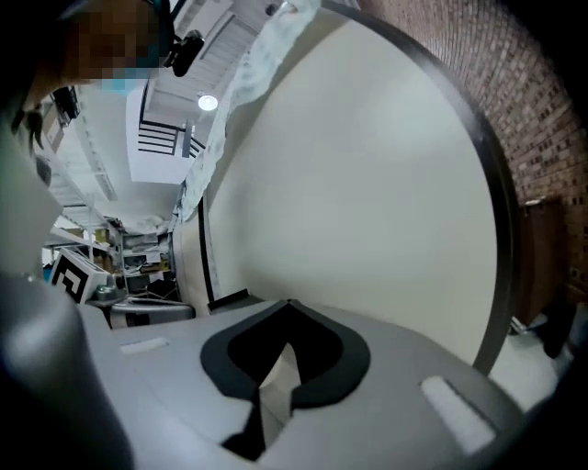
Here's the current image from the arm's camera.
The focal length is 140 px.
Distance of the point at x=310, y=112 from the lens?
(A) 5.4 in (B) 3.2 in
(A)
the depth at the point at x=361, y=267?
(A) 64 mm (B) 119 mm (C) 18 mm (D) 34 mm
(B)
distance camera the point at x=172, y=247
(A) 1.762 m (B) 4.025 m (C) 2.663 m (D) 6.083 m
(A)
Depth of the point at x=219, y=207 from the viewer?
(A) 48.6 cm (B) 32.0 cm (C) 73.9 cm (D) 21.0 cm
(A)
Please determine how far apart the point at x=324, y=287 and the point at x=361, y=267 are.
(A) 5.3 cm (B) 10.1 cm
(A)
